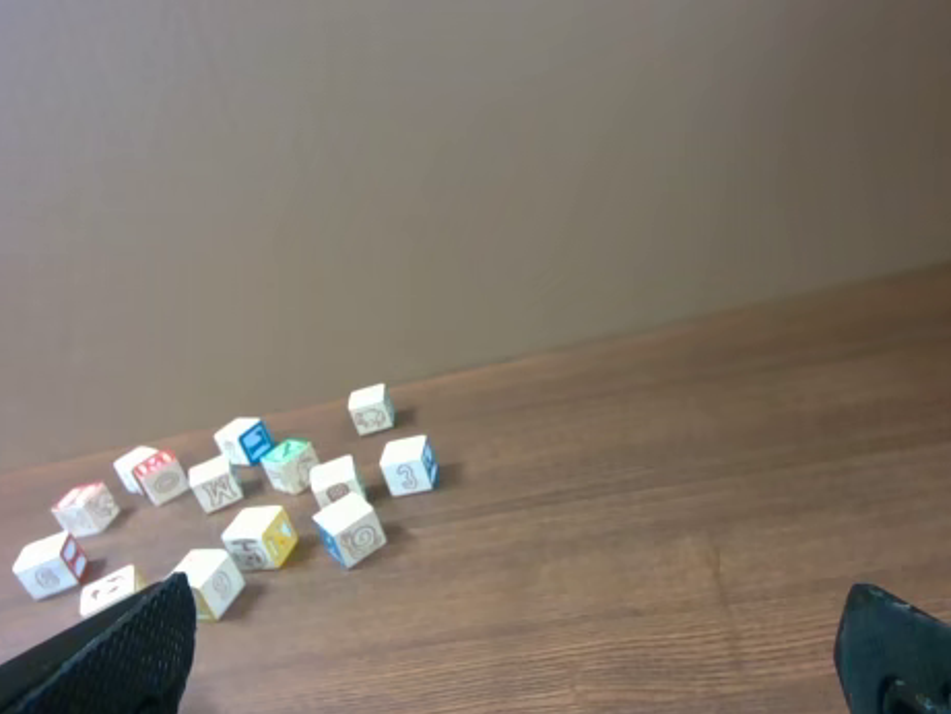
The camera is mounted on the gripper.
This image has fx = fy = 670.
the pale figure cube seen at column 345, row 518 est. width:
35mm
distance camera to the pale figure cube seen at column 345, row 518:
407mm
